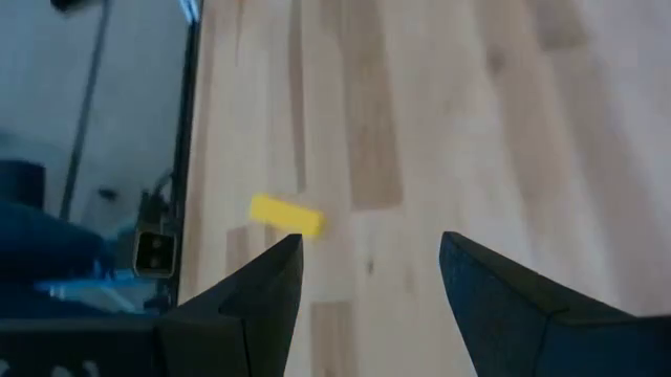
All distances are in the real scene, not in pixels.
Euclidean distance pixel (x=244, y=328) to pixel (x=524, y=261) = 247 mm
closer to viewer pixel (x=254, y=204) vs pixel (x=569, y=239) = pixel (x=569, y=239)
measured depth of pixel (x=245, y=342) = 62 mm
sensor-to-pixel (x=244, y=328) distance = 61 mm
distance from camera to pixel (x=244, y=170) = 357 mm
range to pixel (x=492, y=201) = 271 mm
